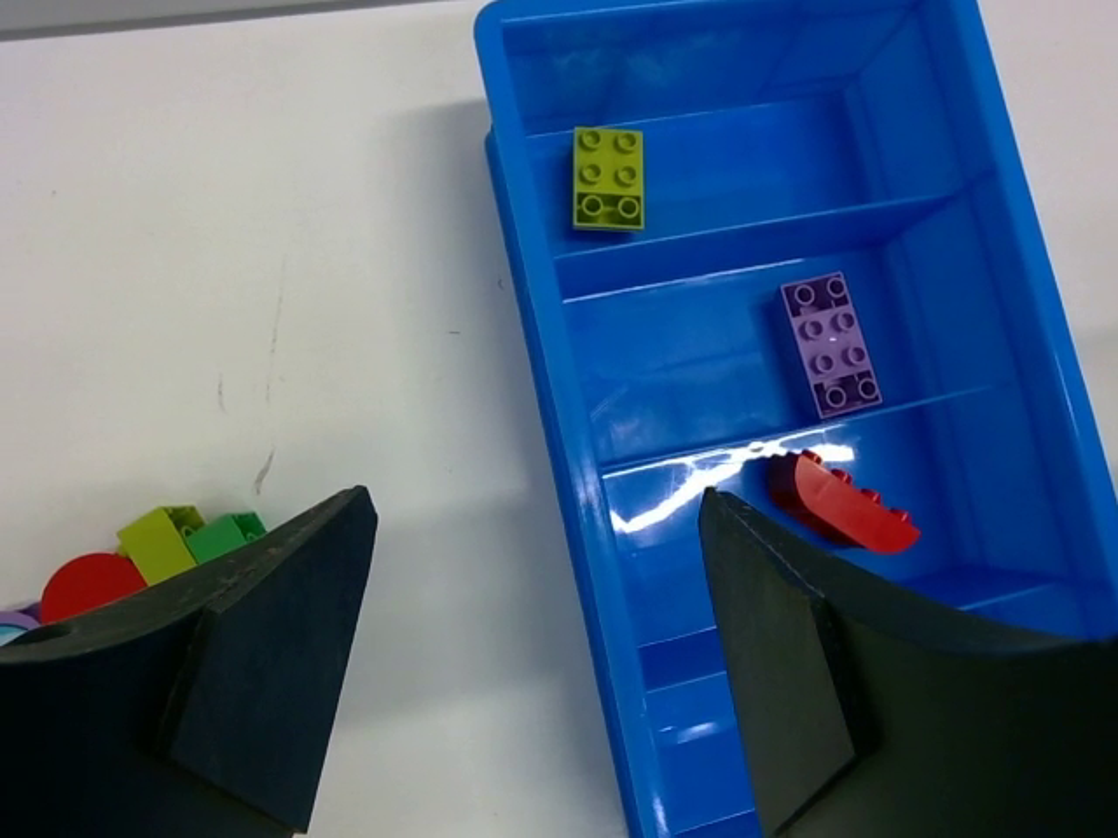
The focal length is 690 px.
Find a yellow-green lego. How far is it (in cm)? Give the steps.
Pixel: (607, 152)
Endpoints: (608, 130), (608, 229)
Apparent size = 229 - 130 = 99 px
Real size ≈ 4.5 cm
Depth = focal length · real size / apparent size = 690 · 4.5 / 99 = 31.4 cm
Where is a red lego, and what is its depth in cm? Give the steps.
Pixel: (816, 493)
Endpoints: (769, 465), (906, 548)
Apparent size = √((906 - 769)² + (548 - 465)²) = 160 px
Real size ≈ 6.6 cm
Depth = focal length · real size / apparent size = 690 · 6.6 / 160 = 28.5 cm
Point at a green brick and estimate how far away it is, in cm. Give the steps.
Pixel: (227, 533)
Endpoints: (192, 551), (258, 518)
Apparent size = √((258 - 192)² + (551 - 518)²) = 74 px
Real size ≈ 2.8 cm
Depth = focal length · real size / apparent size = 690 · 2.8 / 74 = 26.1 cm
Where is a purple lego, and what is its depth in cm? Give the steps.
Pixel: (816, 304)
Endpoints: (810, 280), (851, 410)
Apparent size = √((851 - 810)² + (410 - 280)²) = 136 px
Real size ≈ 6.3 cm
Depth = focal length · real size / apparent size = 690 · 6.3 / 136 = 32.0 cm
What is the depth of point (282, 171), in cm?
31.3
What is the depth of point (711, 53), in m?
0.288
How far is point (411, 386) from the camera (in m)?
0.309
